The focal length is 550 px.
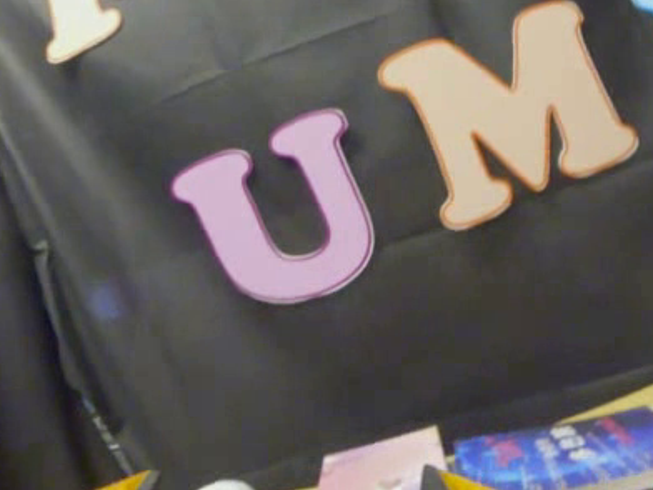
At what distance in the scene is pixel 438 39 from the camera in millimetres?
819

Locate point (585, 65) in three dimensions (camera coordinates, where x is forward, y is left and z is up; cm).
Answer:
(78.0, -42.4, 33.8)

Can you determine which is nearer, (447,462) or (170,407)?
(447,462)

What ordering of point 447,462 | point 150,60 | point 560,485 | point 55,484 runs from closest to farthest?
point 560,485
point 447,462
point 55,484
point 150,60

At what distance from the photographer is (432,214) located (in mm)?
852

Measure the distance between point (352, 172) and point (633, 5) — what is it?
24.09 inches

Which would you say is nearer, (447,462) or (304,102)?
(447,462)

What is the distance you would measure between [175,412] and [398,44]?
2.806ft

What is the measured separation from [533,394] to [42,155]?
1.028 meters

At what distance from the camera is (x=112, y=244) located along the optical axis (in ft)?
3.124

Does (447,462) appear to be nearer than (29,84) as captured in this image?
Yes

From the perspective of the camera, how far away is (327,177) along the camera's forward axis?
0.878m

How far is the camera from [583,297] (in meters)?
0.820

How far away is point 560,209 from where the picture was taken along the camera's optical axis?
0.812 meters

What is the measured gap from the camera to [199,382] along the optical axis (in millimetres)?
958

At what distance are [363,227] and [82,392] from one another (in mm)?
642

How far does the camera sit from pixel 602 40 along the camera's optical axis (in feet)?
2.525

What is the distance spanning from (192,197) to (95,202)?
0.642ft

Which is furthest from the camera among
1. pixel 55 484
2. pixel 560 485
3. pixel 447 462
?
pixel 55 484

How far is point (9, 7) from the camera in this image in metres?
0.939

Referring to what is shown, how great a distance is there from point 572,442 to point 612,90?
62.2cm

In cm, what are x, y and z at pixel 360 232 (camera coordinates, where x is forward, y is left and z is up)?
(87.9, -5.5, 2.3)

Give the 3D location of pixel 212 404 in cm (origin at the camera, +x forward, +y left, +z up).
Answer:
(95.9, 21.1, -33.8)
